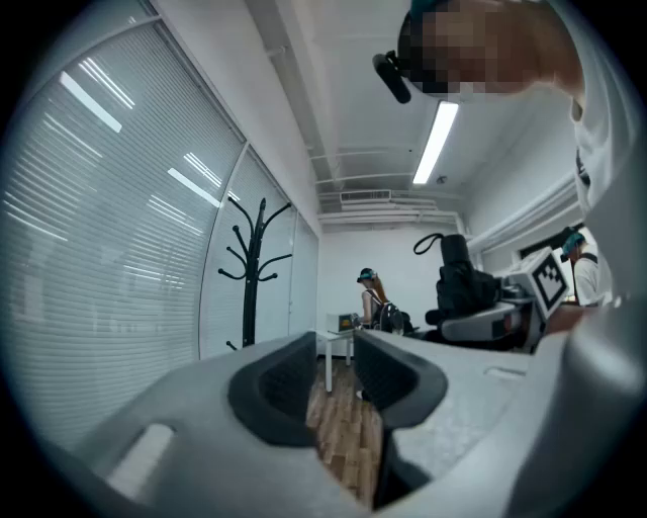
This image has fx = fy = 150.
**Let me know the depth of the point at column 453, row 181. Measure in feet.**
8 ft.

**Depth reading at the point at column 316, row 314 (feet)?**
10 ft.

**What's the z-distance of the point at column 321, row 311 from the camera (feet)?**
10 ft.

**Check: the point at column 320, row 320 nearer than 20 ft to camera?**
Yes.

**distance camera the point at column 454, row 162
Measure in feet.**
7 ft.

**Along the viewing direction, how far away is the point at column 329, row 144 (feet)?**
7 ft.

